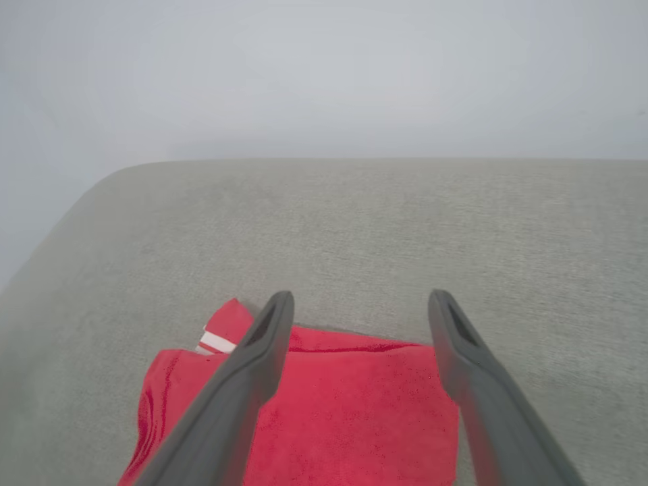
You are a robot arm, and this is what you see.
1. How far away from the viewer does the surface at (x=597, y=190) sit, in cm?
27.7 centimetres, roughly.
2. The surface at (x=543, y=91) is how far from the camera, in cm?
That's 40.6 centimetres.
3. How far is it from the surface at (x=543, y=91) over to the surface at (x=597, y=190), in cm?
20.2 centimetres or so.
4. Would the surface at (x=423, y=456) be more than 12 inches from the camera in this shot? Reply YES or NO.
NO
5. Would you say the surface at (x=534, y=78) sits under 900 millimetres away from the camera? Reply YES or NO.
YES
